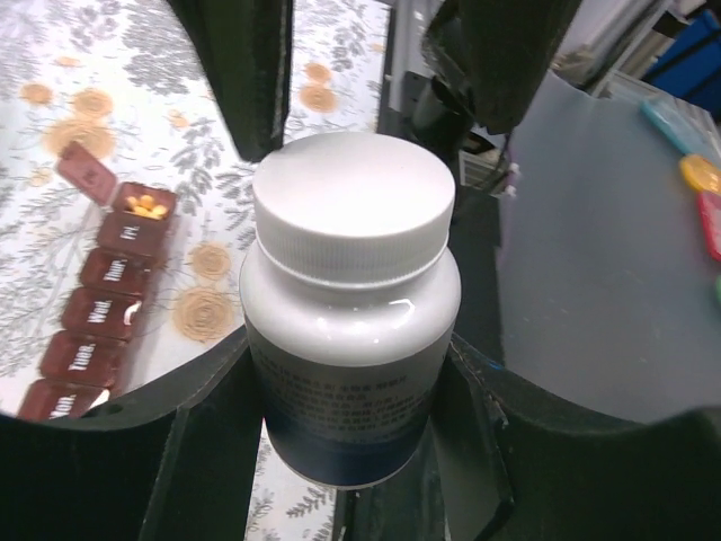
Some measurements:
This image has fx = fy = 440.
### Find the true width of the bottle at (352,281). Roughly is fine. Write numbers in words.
forty-four millimetres

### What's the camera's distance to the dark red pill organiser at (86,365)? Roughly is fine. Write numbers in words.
two hundred forty-four millimetres

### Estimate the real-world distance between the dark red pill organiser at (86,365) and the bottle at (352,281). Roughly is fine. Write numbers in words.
two hundred twenty-nine millimetres

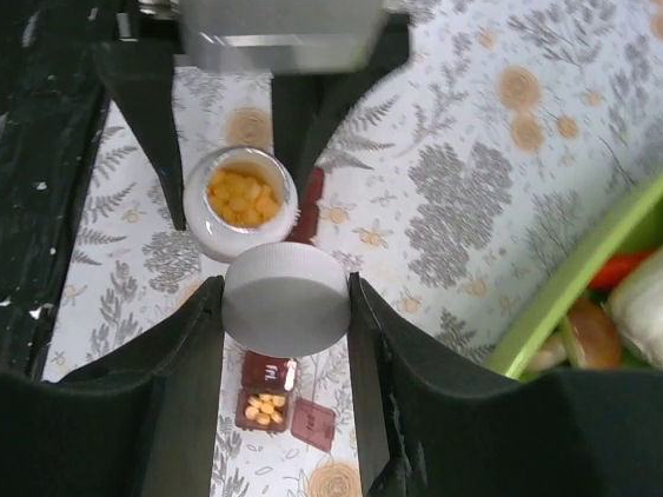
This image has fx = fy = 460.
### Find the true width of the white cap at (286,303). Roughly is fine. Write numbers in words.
thirty-five millimetres

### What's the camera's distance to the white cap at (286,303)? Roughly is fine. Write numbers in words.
one hundred thirty millimetres

